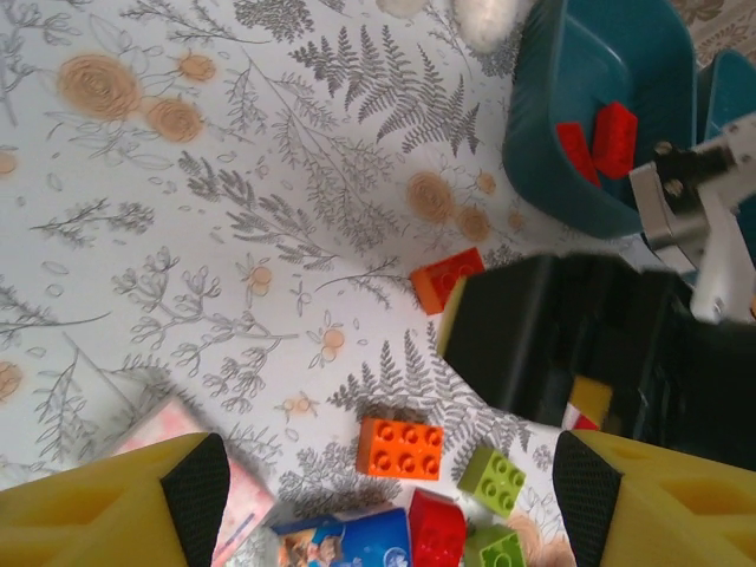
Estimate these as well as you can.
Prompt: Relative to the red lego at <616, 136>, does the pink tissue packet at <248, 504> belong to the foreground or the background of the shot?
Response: the foreground

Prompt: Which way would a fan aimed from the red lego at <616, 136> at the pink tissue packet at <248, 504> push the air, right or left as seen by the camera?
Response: left

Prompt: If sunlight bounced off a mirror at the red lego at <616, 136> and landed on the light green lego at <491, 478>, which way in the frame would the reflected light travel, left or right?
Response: left

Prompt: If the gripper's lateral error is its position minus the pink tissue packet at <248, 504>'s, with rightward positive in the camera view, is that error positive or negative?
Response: positive

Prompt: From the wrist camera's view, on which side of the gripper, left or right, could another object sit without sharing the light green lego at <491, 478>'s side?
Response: left

